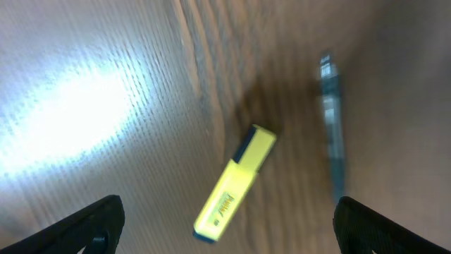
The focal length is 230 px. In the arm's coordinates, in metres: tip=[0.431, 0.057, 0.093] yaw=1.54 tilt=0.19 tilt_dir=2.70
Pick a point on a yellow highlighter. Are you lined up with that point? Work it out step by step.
Yellow highlighter: pixel (240, 173)
Spot straight below the gripper: (216, 132)
Offset right in the picture ≈ 0.020 m
Offset up in the picture ≈ -0.031 m
Picture right, in the arm's axes = (cos(yaw), sin(yaw)) = (cos(1.54), sin(1.54)) = (0.031, 1.000)
Picture up, in the arm's axes = (-sin(yaw), cos(yaw)) = (-1.000, 0.031)
Move = offset right × picture right + offset up × picture up = 0.020 × (0.031, 1.000) + (-0.031) × (-1.000, 0.031) = (0.032, 0.019) m
Goal = tip + move = (0.431, 0.057) + (0.032, 0.019) = (0.463, 0.076) m
Length of the move = √(0.032² + 0.019²) = 0.037 m
Lined up (within 0.02 m)? 0.037 ≥ 0.02, so no
